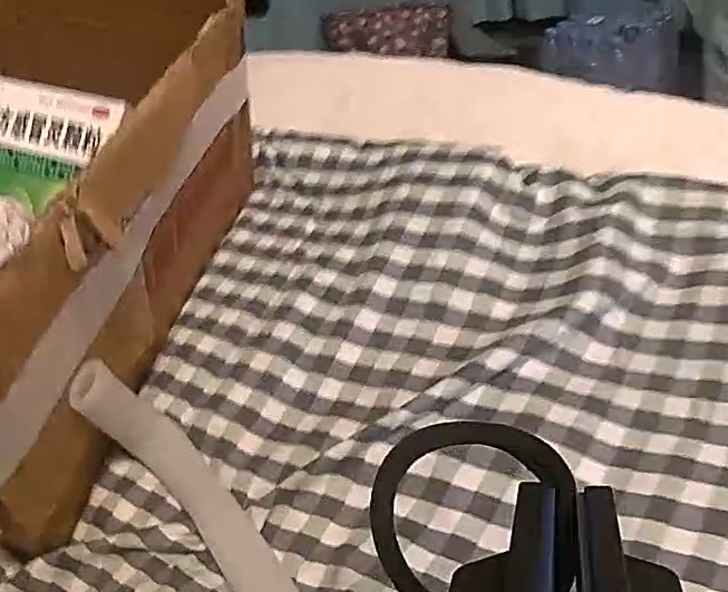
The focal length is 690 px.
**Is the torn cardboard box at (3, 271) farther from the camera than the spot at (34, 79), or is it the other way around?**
spot at (34, 79)

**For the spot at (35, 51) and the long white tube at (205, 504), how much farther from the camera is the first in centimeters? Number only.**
13.7

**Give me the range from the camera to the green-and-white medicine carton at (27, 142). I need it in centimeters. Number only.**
25.6

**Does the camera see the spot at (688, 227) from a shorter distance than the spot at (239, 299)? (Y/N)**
Y

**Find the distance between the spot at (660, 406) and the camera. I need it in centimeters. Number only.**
23.5

